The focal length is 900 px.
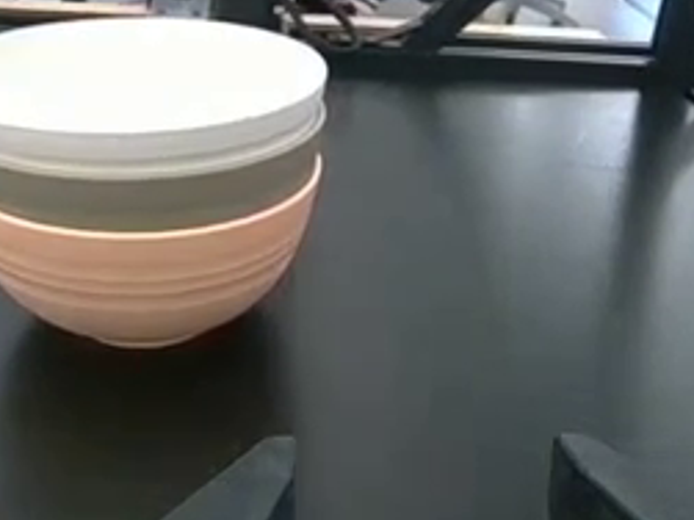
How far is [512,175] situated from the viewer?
590 millimetres

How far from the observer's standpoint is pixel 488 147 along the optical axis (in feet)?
2.057

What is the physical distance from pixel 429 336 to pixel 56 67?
0.199m

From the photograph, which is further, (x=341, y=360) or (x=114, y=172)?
(x=341, y=360)

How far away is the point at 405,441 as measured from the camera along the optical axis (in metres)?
0.348

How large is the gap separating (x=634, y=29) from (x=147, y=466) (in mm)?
908

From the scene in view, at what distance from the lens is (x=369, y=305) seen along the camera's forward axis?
0.434 metres

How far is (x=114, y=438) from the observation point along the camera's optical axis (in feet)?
1.106

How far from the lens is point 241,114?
306 millimetres

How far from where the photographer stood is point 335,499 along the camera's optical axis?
1.040ft

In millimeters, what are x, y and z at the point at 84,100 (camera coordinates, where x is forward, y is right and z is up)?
(361, -105, 63)

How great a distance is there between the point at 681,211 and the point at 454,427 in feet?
0.902

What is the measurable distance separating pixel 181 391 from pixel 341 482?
3.22 inches

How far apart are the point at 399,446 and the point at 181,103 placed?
162mm

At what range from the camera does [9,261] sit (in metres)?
0.329

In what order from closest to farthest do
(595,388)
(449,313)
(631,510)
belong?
(631,510)
(595,388)
(449,313)

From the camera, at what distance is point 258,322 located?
414 millimetres

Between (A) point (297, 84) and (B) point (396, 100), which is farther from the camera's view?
(B) point (396, 100)

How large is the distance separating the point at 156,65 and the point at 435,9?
0.445m

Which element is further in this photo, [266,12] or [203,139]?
[266,12]

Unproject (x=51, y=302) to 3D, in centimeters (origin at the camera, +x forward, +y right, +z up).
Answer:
(33.4, -11.1, -1.6)

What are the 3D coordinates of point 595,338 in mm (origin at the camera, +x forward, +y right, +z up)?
(423, 118, -38)

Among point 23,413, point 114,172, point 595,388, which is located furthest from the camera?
point 595,388
